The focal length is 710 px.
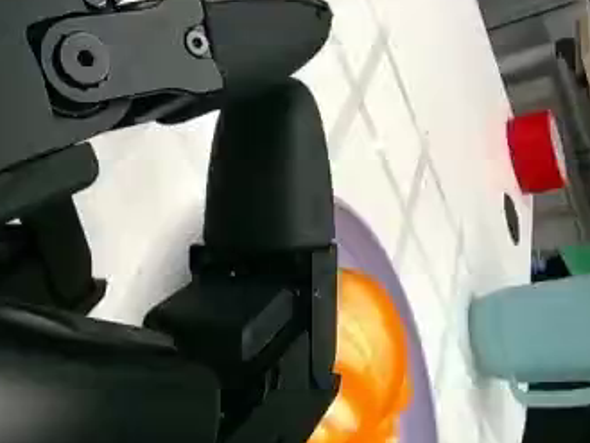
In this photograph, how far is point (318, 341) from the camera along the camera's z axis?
10.9cm

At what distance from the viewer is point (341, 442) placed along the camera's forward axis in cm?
28.0

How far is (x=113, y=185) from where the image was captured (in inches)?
9.40

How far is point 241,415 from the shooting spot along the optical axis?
9.2 cm

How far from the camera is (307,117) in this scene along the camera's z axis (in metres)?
0.122

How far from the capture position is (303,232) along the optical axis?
115 millimetres
